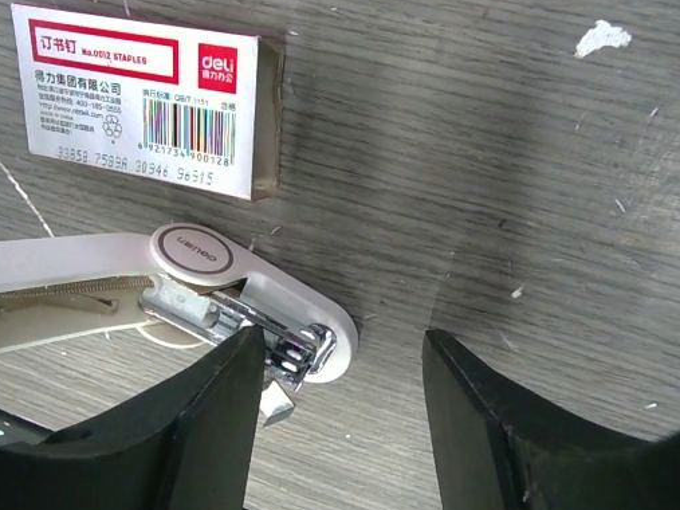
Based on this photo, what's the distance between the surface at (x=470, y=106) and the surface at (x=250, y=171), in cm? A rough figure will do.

5 centimetres.

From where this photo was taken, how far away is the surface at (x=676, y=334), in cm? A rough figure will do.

13 centimetres.

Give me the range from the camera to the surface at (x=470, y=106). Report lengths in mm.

125 millimetres.

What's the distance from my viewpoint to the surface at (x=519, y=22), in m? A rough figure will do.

0.12 metres.

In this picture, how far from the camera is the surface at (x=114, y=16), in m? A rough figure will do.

0.14 metres.

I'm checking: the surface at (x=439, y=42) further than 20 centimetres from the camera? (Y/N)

N.

